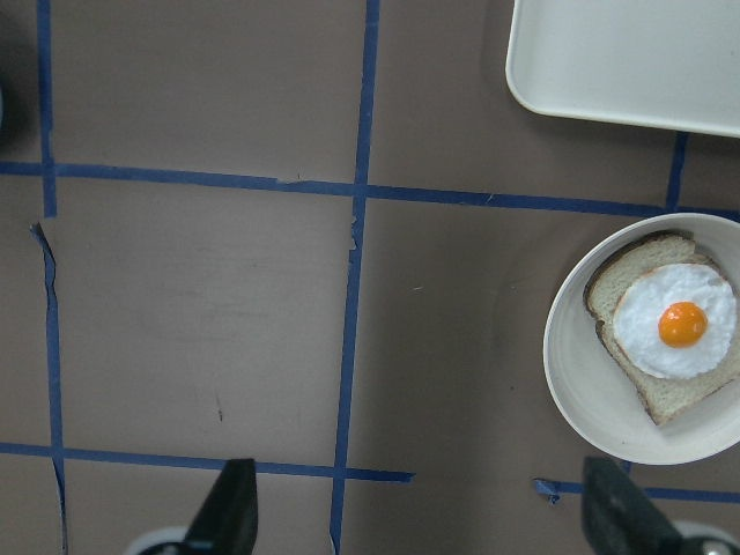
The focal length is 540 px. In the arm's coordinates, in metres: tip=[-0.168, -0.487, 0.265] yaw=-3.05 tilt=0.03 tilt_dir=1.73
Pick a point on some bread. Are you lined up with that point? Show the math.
Bread: pixel (666, 398)
Spot straight below the gripper: (390, 302)
Gap right in the picture ≈ 0.217 m
Gap up in the picture ≈ -0.078 m
Picture right, in the arm's axes = (cos(yaw), sin(yaw)) = (cos(-3.05), sin(-3.05)) = (-0.996, -0.091)
Picture up, in the arm's axes = (-sin(yaw), cos(yaw)) = (0.091, -0.996)
Move = gap right * picture right + gap up * picture up = 0.217 * (-0.996, -0.091) + (-0.078) * (0.091, -0.996) = (-0.223, 0.058) m
Goal = tip + move = (-0.168, -0.487) + (-0.223, 0.058) = (-0.391, -0.429) m
Length of the move = sqrt((-0.223)^2 + 0.058^2) = 0.230 m
Lined up (within 0.02 m)? 0.230 >= 0.02, so no
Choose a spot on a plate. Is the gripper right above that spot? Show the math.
Plate: pixel (594, 396)
Spot straight below the gripper: (390, 302)
Gap right in the picture ≈ 0.164 m
Gap up in the picture ≈ -0.079 m
Picture right, in the arm's axes = (cos(yaw), sin(yaw)) = (cos(-3.05), sin(-3.05)) = (-0.996, -0.091)
Picture up, in the arm's axes = (-sin(yaw), cos(yaw)) = (0.091, -0.996)
Move = gap right * picture right + gap up * picture up = 0.164 * (-0.996, -0.091) + (-0.079) * (0.091, -0.996) = (-0.171, 0.064) m
Goal = tip + move = (-0.168, -0.487) + (-0.171, 0.064) = (-0.339, -0.423) m
Length of the move = sqrt((-0.171)^2 + 0.064^2) = 0.183 m
Lined up (within 0.02 m)? 0.183 >= 0.02, so no
